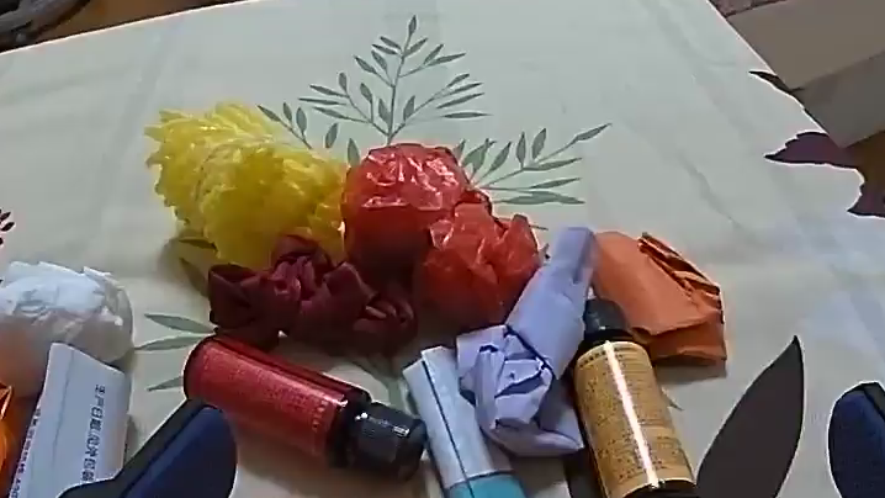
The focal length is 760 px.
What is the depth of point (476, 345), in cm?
21.2
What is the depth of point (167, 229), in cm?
28.0
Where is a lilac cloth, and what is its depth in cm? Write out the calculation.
Pixel: (508, 367)
Endpoints: (464, 336), (578, 343)
Apparent span = √((578 − 464)² + (343 − 336)²) = 114 px
Actual span ≈ 3.3 cm
Depth = focal length × actual span ÷ apparent span = 760 × 3.3 ÷ 114 = 22.0 cm
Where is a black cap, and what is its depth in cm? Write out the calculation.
Pixel: (385, 440)
Endpoints: (341, 428), (424, 451)
Apparent span = √((424 − 341)² + (451 − 428)²) = 86 px
Actual span ≈ 2.3 cm
Depth = focal length × actual span ÷ apparent span = 760 × 2.3 ÷ 86 = 20.3 cm
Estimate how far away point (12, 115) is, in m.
0.36
